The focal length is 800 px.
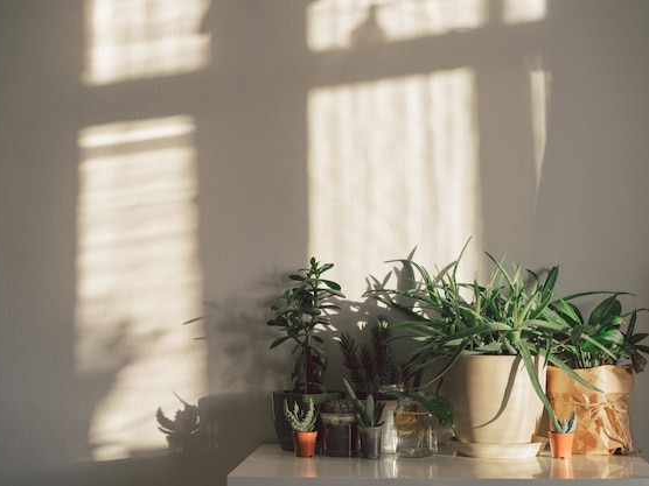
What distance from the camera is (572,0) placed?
2115mm

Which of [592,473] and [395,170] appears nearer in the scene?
[592,473]

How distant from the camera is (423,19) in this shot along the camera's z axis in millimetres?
2151

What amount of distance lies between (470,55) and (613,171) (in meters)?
0.48

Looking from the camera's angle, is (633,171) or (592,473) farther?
(633,171)

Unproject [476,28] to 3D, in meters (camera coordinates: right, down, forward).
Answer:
(0.41, -0.57, 2.13)

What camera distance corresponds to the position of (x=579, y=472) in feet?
5.41

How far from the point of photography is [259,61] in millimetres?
2177

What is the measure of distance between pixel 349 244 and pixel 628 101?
81 centimetres

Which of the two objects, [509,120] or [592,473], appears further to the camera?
[509,120]

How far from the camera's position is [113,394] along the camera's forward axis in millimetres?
2135

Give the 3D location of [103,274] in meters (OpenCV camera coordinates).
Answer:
(-0.60, 0.09, 2.17)

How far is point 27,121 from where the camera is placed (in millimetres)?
2226

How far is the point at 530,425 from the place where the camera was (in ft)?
5.86

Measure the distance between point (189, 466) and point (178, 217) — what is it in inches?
26.2

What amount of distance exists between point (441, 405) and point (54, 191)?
119 centimetres

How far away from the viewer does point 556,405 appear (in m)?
1.85

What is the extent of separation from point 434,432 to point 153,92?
1.18 metres

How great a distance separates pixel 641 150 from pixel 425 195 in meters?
0.56

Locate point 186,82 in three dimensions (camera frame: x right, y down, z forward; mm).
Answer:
(-381, -444, 2198)

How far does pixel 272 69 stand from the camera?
217cm
